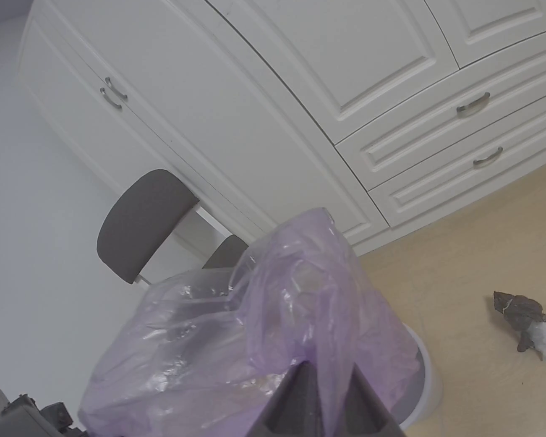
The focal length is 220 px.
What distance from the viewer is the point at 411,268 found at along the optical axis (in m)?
0.611

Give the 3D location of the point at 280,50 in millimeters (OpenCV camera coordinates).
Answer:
(2, -405, 461)

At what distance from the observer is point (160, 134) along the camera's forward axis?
669 mm

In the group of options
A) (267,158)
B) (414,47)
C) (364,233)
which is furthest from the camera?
(364,233)

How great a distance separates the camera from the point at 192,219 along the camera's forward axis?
2.844 feet

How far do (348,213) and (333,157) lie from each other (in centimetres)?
21.0

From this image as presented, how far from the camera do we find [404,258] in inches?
25.91

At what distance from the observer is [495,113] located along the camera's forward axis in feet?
1.216

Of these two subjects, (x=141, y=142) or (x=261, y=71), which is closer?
(x=261, y=71)

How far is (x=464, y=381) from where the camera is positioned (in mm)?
283

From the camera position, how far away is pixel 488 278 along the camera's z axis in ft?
1.264

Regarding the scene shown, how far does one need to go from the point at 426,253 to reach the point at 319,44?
69.2 cm

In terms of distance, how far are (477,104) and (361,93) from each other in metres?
0.322

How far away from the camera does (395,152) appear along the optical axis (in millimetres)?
539

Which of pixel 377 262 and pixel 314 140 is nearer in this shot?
pixel 314 140

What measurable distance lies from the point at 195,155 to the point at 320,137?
0.398 meters

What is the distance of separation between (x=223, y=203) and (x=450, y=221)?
2.681ft

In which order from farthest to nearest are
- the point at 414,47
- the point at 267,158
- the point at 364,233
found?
1. the point at 364,233
2. the point at 267,158
3. the point at 414,47

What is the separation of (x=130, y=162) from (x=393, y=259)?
1040mm

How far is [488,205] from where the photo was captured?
50.5 cm

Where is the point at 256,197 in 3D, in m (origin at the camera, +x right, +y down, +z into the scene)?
(-0.056, -0.072, 0.747)

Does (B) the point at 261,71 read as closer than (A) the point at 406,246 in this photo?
Yes

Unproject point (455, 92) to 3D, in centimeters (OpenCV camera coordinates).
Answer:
(44.2, -34.1, 38.9)
